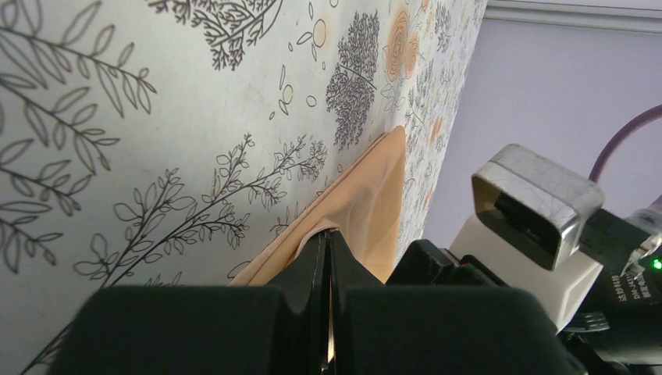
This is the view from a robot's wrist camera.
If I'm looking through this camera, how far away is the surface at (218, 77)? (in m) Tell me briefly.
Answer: The surface at (218, 77) is at a depth of 0.08 metres.
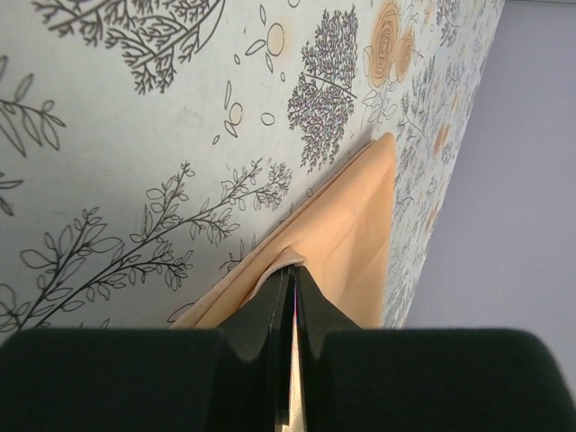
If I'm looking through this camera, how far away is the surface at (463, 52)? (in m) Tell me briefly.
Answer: The surface at (463, 52) is at a depth of 0.39 metres.
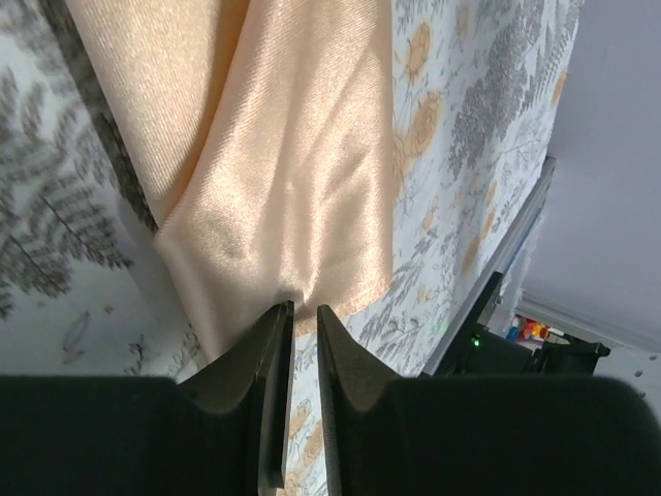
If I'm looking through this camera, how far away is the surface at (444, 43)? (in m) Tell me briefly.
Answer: The surface at (444, 43) is at a depth of 0.21 metres.
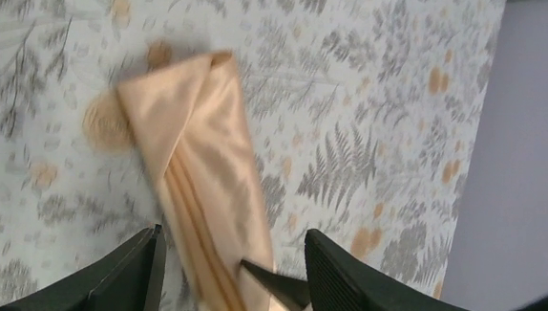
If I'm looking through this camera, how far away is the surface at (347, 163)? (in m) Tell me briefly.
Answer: The surface at (347, 163) is at a depth of 0.47 metres.
